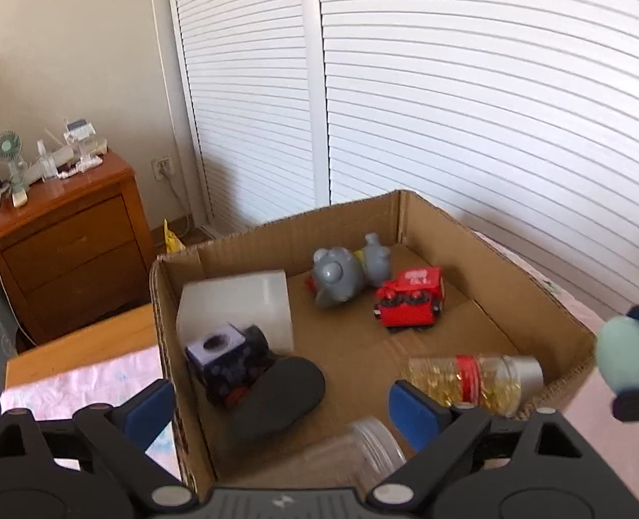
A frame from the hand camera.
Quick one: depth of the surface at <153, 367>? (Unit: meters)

Approximately 0.281m.

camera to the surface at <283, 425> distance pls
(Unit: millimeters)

213mm.

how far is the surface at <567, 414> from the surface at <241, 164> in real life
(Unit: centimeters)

About 107.3cm, straight-line.

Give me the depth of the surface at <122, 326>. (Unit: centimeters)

32.2cm from the camera.

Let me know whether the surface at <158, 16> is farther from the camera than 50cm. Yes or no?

Yes.

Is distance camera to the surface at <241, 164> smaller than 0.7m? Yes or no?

No.

